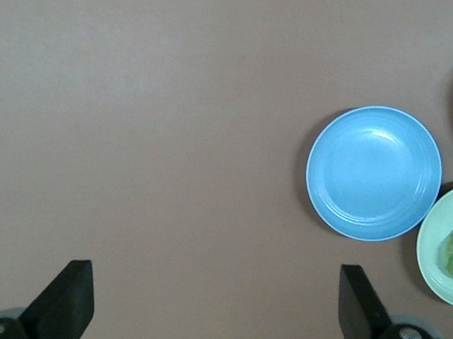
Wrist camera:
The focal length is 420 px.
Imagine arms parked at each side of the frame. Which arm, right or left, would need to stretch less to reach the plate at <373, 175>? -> right
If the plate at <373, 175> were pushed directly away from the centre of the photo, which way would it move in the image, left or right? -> right
